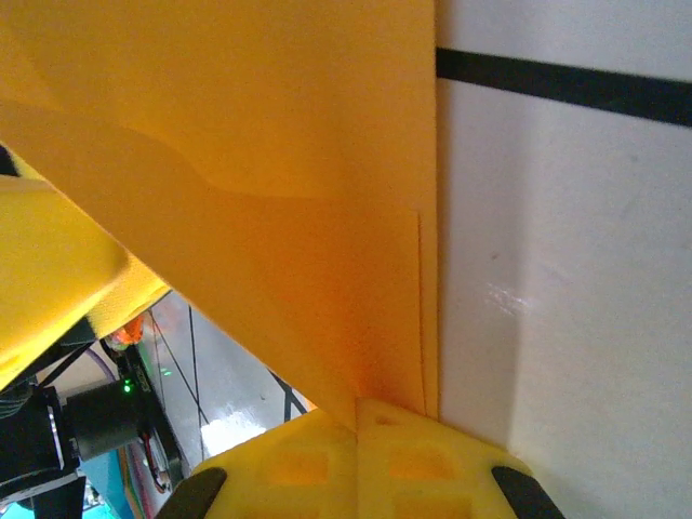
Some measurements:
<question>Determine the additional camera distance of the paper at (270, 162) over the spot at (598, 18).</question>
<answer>~3.1 cm</answer>
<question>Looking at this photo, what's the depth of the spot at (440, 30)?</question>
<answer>~6.2 cm</answer>
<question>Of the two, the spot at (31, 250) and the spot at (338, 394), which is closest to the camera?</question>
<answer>The spot at (31, 250)</answer>
